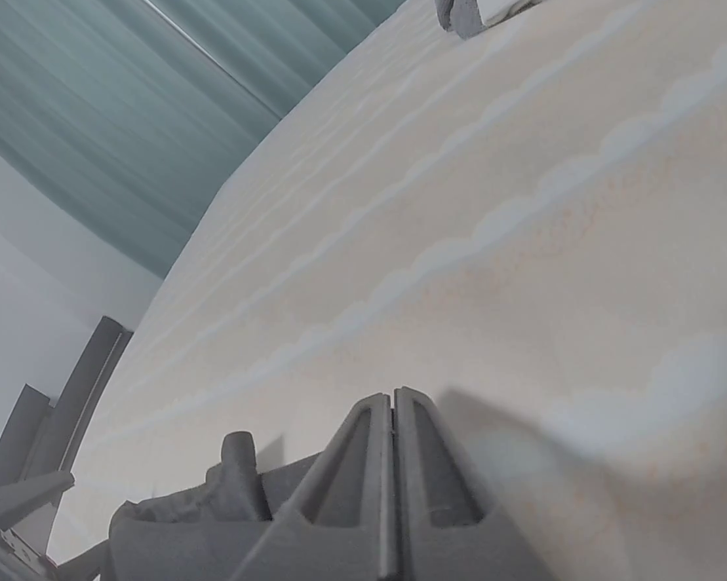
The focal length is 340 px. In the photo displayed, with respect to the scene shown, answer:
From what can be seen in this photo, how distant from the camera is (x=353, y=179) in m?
0.254

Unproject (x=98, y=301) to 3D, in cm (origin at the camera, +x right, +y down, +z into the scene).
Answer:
(-174.0, 14.5, 194.9)

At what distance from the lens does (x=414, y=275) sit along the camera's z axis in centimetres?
14.3

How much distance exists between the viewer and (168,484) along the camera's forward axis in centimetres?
22.1

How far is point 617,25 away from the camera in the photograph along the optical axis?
0.354 ft

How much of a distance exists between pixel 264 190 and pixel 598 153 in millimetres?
498

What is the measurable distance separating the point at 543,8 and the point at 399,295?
0.212 meters

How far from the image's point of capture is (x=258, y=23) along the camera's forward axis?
1.100 meters

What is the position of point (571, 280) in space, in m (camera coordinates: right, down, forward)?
(0.060, -0.001, 0.089)

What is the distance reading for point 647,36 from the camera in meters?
0.092

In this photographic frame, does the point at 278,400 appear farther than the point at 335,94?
No

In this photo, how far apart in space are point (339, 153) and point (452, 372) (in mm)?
271

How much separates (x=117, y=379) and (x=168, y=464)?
1.993 ft

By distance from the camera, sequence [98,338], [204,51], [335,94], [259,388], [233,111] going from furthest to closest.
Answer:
[98,338]
[233,111]
[204,51]
[335,94]
[259,388]

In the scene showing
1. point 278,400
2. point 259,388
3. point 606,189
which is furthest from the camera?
point 259,388

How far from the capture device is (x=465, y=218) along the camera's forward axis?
136 millimetres

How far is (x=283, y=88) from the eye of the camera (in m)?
1.320

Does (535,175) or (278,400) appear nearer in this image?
(535,175)

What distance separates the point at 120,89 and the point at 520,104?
193.7cm

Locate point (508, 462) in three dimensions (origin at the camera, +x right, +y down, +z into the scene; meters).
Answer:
(0.036, 0.045, 0.080)

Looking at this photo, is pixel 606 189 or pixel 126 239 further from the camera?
pixel 126 239

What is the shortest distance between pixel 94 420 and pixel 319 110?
87.7cm

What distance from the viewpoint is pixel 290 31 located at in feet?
3.704
